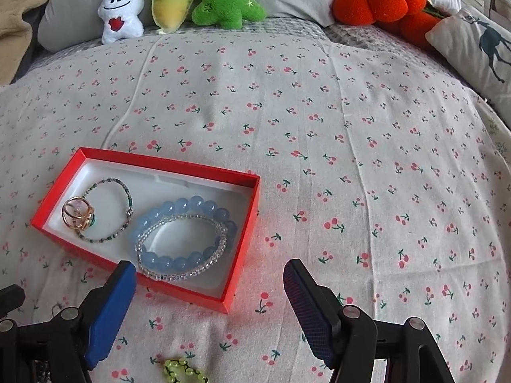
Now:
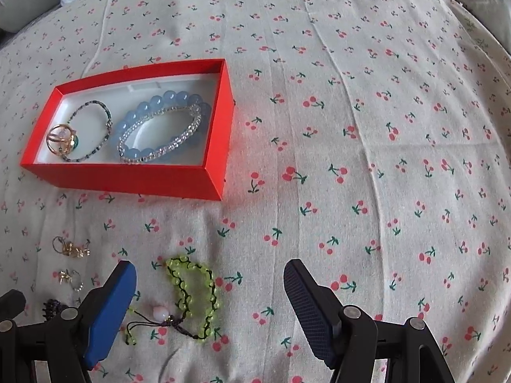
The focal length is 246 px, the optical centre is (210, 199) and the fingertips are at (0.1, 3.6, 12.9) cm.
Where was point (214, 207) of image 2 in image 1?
[220, 320]
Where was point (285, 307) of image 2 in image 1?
out of view
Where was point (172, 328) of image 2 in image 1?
out of view
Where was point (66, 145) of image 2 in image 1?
[81, 221]
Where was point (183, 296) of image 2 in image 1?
out of view
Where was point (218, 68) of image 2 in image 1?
[252, 184]
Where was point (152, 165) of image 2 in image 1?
[170, 284]
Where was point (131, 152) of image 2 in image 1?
[148, 256]
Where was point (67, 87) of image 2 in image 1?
[91, 152]
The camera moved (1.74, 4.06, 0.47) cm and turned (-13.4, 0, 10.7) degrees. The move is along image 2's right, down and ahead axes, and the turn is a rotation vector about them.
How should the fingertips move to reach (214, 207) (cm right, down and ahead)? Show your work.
In image 1: (220, 320)
Lens distortion: too large to triangulate
Depth ~ 18.0 cm
Right of the camera = (x - centre x) * depth / focal length = (214 - 210) * 18.0 / 246 = 0.3 cm
Down from the camera = (y - centre y) * depth / focal length = (207 - 199) * 18.0 / 246 = 0.6 cm
Offset = (right, down, depth) - fingertips = (0.3, 0.6, 18.0) - (0.1, 3.6, 12.9) = (0.2, -3.0, 5.1) cm
Would closing now pinch that exact spot? no
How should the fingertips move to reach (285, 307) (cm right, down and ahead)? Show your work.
In image 1: out of view, so can't triangulate
Depth ~ 14.5 cm
Right of the camera ~ 4.9 cm
Down from the camera ~ 7.1 cm
Offset = (right, down, depth) - fingertips = (4.9, 7.1, 14.5) - (0.1, 3.6, 12.9) = (4.8, 3.5, 1.6) cm
Would closing now pinch that exact spot? no
